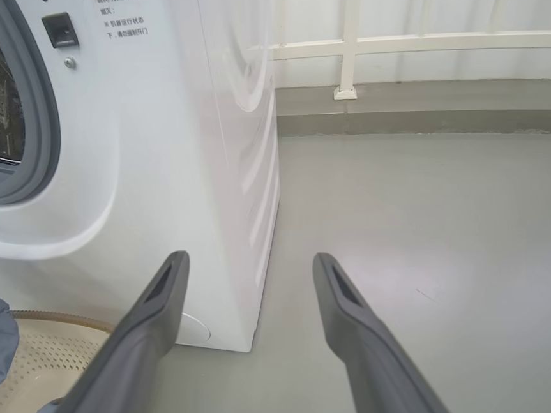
Judging by eye, pixel (387,195) is 0.763m from the camera.
The distance between the lens and pixel (472,297) is 0.537m.
Pixel (422,207) sits 0.721m from the camera.
Of pixel (157,233) and pixel (490,251), the camera is farther from pixel (490,251).
When pixel (497,353) and pixel (498,26) are compared by camera distance, the farther is pixel (498,26).
The segment joining pixel (490,251) and pixel (472,297) has a length of 0.122m.
